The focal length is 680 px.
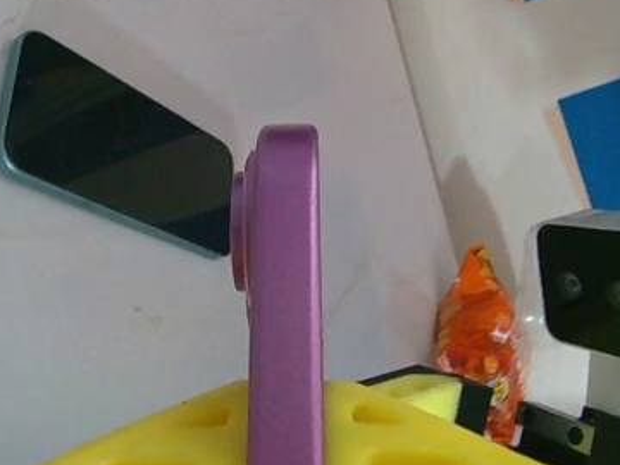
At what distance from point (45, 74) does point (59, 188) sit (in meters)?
0.052

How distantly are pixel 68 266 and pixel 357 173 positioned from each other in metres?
0.300

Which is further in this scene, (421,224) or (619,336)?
(421,224)

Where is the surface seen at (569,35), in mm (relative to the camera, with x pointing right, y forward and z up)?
(259, 672, 197)

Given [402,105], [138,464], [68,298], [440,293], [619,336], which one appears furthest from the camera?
[402,105]

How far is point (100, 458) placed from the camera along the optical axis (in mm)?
73

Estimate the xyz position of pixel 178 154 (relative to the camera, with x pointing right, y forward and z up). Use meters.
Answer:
(-0.069, 0.350, 0.041)

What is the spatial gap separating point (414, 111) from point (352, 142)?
0.550 ft

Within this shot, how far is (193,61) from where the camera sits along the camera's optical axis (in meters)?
0.397

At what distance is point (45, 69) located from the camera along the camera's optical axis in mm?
286

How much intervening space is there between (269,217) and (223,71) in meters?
0.364

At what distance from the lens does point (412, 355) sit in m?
0.538

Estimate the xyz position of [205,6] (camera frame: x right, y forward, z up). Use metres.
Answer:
(-0.067, 0.423, 0.146)

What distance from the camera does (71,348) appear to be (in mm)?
277

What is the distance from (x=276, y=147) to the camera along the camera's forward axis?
78mm

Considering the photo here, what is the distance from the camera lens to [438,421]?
0.082m

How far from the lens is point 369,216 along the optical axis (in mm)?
540

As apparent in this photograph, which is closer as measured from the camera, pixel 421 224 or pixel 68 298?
pixel 68 298

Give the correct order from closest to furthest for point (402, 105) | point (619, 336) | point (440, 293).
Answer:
point (619, 336) < point (440, 293) < point (402, 105)

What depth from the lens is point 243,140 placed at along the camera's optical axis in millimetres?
420

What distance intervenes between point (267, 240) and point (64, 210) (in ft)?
0.784

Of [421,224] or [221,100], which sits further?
[421,224]

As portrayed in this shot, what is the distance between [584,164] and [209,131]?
1.394 ft
